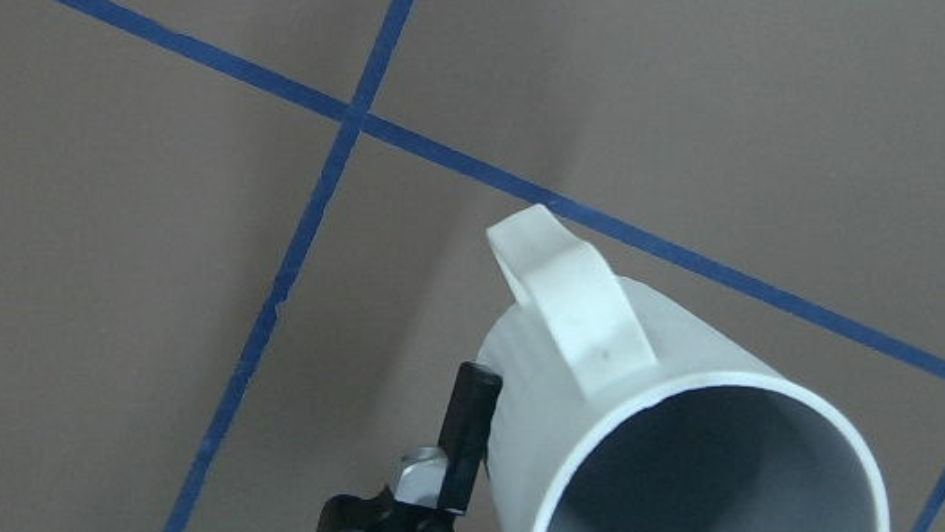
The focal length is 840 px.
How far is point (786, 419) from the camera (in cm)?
20.9
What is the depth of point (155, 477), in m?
0.43
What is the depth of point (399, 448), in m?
0.44
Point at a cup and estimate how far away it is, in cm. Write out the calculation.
Position in the image: (602, 358)
Edge pixels: (498, 403), (829, 403)
Span in pixels = 829 − 498 = 331 px
Physical span ≈ 7.5 cm
Depth = focal length × physical span ÷ span in pixels = 840 × 7.5 ÷ 331 = 19.0 cm
